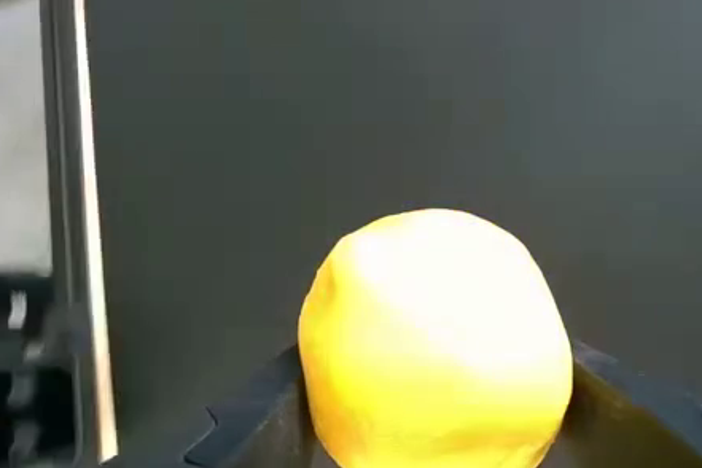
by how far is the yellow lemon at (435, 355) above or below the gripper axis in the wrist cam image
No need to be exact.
Up 18 millimeters.

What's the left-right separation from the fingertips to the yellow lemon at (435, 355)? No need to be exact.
Left 5 millimeters.

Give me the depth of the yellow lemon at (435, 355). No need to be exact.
78 millimeters.

